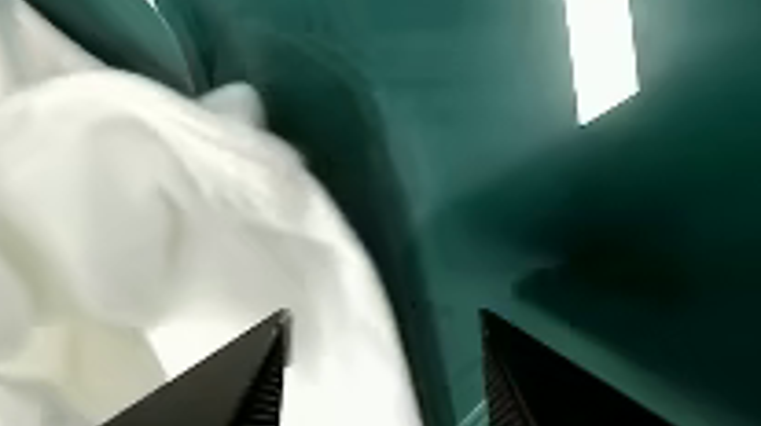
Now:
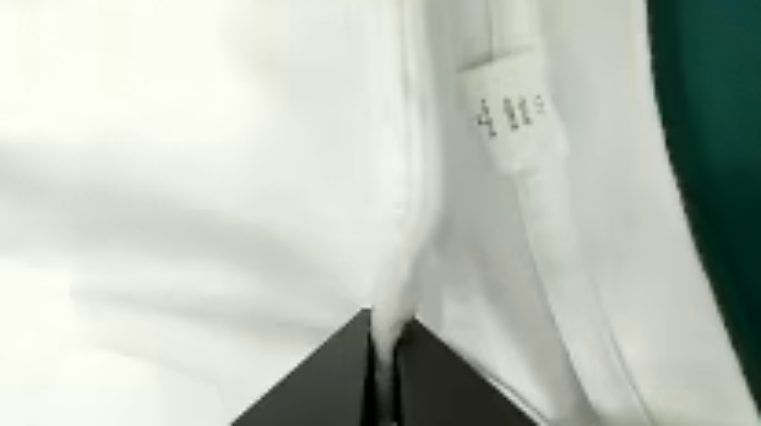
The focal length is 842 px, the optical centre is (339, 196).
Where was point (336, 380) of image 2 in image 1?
on the gripper
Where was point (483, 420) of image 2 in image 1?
on the gripper
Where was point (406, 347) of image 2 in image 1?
on the gripper
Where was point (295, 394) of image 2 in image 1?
on the gripper
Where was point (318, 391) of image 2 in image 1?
on the gripper
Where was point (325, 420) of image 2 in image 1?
on the gripper
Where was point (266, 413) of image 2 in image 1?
on the gripper
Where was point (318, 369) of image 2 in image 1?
on the gripper
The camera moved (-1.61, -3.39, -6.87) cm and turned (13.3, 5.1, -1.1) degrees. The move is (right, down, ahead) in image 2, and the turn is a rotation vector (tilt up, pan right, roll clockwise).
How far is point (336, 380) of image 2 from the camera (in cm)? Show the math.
Same point in image 1: it moves with the camera, so can't triangulate
Depth ≈ 13.0 cm
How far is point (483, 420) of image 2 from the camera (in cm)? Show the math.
Same point in image 1: it moves with the camera, so can't triangulate
Depth ≈ 11.4 cm
